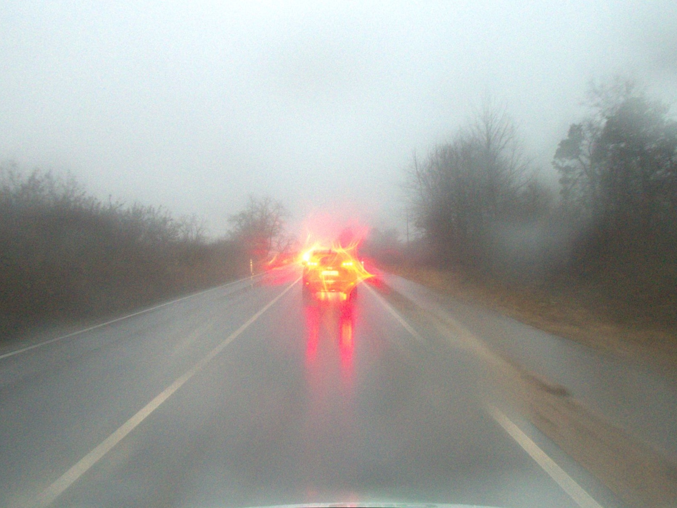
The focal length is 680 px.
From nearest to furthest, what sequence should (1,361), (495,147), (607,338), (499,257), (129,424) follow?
(129,424)
(1,361)
(607,338)
(499,257)
(495,147)

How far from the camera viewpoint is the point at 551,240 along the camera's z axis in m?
37.5

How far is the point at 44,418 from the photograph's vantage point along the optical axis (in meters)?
6.50

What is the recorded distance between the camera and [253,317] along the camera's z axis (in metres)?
15.4

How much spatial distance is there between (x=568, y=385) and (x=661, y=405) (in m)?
1.07

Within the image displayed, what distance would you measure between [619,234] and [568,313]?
1520cm

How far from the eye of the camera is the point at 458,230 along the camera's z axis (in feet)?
190

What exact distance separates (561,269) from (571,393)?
101ft

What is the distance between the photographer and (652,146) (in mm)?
27954

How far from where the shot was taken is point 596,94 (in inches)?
1121

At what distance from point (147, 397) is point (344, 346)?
14241 mm

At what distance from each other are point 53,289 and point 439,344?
16.2m

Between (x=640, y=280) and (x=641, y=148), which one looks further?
(x=641, y=148)

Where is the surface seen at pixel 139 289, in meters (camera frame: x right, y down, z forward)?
(-9.62, 1.63, 33.16)

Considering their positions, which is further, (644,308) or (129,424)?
(644,308)

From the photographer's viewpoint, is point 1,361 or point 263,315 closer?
point 1,361

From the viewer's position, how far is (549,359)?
435 inches

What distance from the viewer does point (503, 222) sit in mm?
49639

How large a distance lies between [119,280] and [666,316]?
22559 millimetres

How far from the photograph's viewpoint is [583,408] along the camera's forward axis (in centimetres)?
760

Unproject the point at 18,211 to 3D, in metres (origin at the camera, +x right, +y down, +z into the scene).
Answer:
(-10.12, -1.29, 21.73)

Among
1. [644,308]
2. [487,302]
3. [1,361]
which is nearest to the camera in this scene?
[1,361]

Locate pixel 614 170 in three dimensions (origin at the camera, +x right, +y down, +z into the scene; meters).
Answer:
(12.11, -3.49, 29.76)
